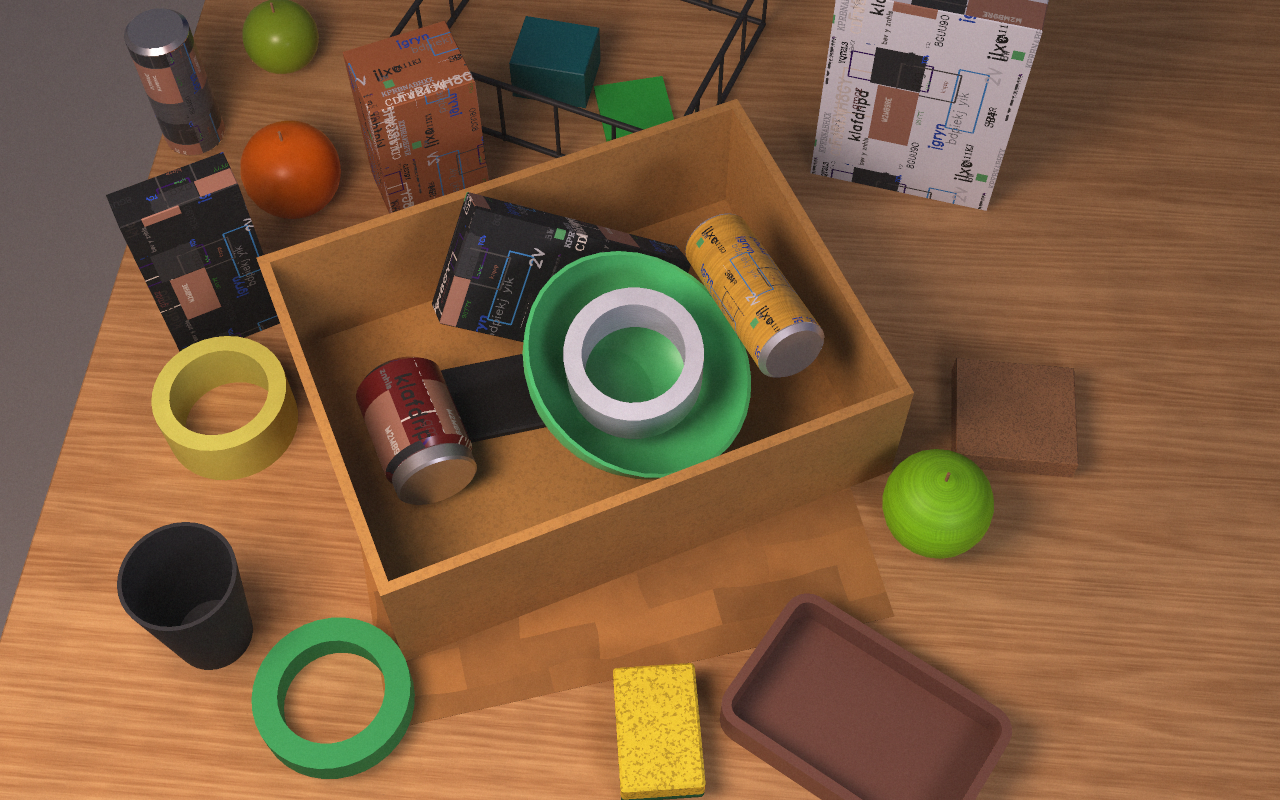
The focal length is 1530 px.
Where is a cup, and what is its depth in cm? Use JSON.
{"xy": [186, 591], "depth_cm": 111.9}
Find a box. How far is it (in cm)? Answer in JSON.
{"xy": [197, 251], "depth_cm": 115.3}
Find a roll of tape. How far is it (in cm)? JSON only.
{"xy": [626, 315], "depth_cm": 114.7}
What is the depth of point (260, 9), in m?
1.368
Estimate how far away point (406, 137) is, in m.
1.223
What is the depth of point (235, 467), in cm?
118.1
